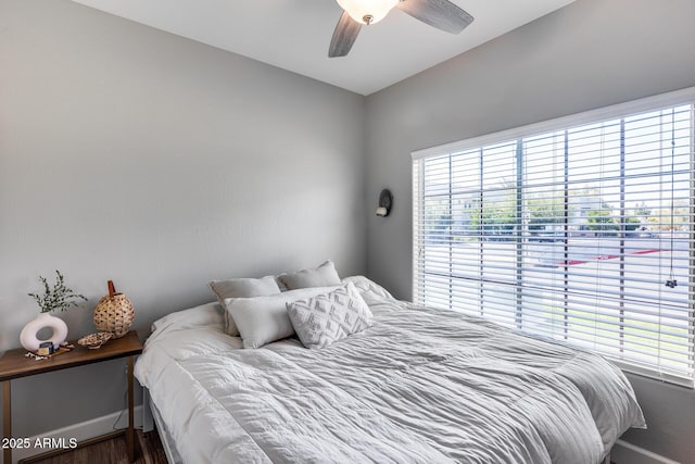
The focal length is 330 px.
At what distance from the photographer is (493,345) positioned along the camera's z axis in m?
1.88

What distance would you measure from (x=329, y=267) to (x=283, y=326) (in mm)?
842

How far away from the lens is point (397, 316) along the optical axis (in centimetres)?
241

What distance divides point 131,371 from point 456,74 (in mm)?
3132

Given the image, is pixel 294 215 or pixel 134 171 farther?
pixel 294 215

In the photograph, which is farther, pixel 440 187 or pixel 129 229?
pixel 440 187

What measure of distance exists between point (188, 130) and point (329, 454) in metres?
2.34

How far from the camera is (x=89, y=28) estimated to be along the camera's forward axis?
83.1 inches

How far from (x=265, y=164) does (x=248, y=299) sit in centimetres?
128

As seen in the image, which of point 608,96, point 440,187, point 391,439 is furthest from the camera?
point 440,187

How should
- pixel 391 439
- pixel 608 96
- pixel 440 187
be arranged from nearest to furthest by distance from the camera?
pixel 391 439 → pixel 608 96 → pixel 440 187

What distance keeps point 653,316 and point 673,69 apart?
4.38 ft

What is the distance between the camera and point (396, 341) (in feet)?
6.38

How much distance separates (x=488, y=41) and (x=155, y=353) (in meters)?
3.09

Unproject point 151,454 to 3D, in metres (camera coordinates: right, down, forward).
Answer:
(-1.18, 1.34, 2.00)

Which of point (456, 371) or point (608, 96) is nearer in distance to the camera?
point (456, 371)

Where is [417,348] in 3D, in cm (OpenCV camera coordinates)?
(38, 64, 183)

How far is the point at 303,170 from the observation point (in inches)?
123

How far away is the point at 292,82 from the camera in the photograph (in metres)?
3.02

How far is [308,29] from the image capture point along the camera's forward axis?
2.35 meters

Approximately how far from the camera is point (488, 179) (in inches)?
104

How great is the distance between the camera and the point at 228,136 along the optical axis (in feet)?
8.74

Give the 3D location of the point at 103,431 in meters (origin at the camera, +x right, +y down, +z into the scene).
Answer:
(-1.59, 1.30, 2.17)
